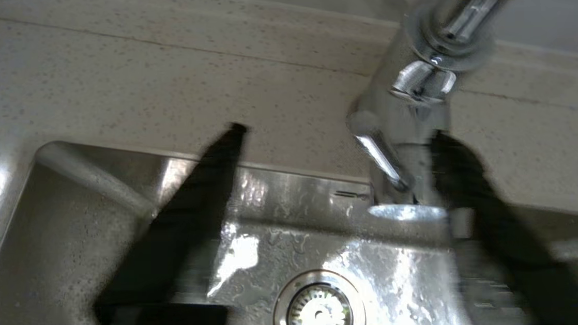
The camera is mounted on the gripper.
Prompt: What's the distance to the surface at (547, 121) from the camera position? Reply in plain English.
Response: Close to 27.9 centimetres.

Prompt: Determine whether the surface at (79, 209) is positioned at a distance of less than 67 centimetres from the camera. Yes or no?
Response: yes

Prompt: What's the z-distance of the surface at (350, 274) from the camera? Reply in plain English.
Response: Somewhere near 43.8 centimetres.

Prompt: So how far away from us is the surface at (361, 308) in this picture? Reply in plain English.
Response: It's roughly 42.6 centimetres from the lens.

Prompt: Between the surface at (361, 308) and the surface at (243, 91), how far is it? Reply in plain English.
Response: It comes to 31.2 centimetres.

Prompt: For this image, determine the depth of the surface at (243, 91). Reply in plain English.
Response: 27.5 centimetres, roughly.

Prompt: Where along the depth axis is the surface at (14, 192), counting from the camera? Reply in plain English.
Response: 24.0 centimetres from the camera.

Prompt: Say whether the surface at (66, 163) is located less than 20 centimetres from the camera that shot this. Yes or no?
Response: no

